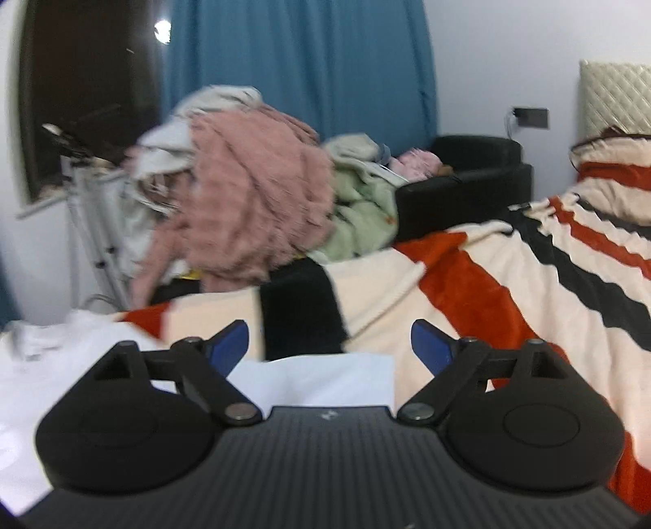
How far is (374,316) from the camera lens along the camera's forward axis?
306 millimetres

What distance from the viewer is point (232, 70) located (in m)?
1.152

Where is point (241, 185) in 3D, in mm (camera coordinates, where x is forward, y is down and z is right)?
(797, -184, -245)

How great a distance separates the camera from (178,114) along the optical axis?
0.966 m

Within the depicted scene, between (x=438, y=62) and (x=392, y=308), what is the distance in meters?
1.698

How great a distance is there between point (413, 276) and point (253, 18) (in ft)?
4.748

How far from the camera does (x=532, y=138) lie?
3.428 ft

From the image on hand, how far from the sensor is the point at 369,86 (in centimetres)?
141.5

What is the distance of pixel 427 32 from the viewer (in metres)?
1.368

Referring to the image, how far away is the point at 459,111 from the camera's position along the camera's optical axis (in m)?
1.425

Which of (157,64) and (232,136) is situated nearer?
(232,136)

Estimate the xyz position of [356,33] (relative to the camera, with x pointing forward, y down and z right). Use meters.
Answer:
(1.283, -1.148, 0.133)

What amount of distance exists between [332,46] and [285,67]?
27.1 cm

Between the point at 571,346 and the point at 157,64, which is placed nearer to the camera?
the point at 571,346

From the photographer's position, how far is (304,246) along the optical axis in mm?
921

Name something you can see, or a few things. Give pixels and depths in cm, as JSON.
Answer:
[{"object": "black armchair", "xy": [468, 179], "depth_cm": 91.0}]

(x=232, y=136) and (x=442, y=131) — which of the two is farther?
(x=442, y=131)

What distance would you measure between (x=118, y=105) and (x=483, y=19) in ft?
6.197
